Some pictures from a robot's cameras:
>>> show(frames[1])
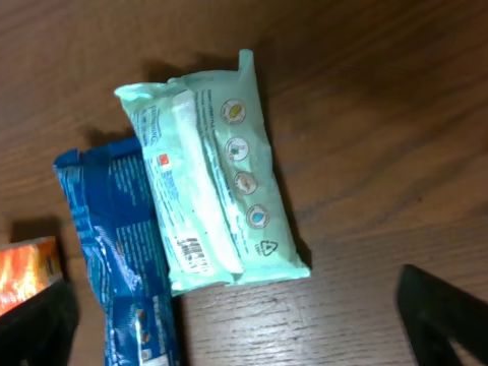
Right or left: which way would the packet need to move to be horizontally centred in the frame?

Right.

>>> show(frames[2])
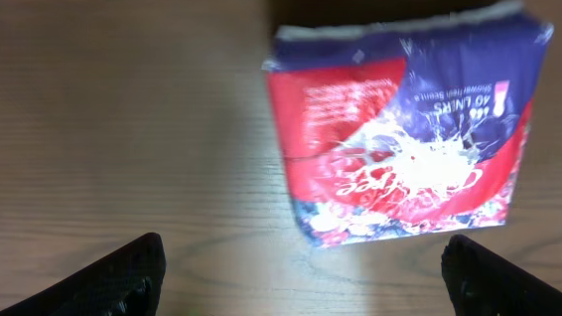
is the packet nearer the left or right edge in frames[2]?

Right.

